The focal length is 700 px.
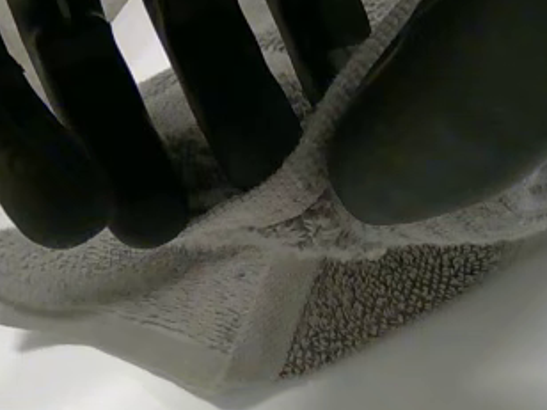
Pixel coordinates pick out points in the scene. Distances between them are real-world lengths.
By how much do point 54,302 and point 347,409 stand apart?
0.176 meters

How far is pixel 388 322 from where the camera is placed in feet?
0.684

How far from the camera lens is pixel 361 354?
21.0cm

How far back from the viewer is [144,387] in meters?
0.274

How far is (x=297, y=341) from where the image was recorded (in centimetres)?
22.7

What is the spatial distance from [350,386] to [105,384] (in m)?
0.134

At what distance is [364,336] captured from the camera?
212 millimetres

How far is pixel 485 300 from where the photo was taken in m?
0.194

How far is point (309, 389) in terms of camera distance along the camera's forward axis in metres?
0.215

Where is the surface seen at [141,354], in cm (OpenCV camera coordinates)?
(-5.6, 6.3, 29.0)

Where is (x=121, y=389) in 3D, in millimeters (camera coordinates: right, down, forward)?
(-63, 77, 285)

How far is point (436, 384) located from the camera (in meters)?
0.186

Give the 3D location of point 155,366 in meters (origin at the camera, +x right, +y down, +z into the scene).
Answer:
(-0.048, 0.066, 0.278)

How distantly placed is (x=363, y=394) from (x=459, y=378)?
0.098ft

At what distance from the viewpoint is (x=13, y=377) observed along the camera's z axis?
0.362 meters
